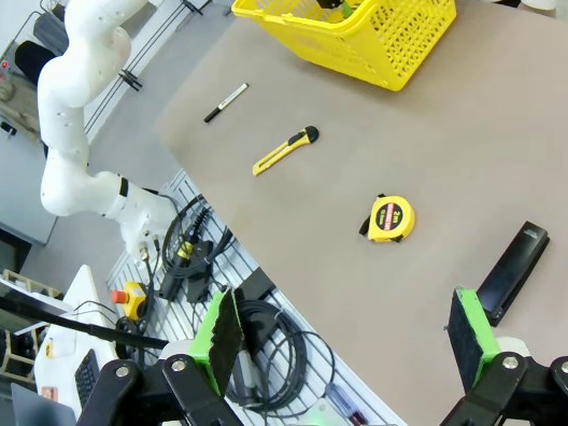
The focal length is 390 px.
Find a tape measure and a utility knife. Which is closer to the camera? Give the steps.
Tape measure: pixel (388, 218), depth ≈ 50.2 cm
Utility knife: pixel (285, 150), depth ≈ 68.6 cm
Comparison: 50.2 < 68.6
Closer: tape measure
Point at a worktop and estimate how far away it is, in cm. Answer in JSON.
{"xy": [555, 125], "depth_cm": 45.6}
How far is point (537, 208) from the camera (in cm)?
42.6
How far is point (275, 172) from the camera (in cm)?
68.7
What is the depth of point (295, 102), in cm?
74.8
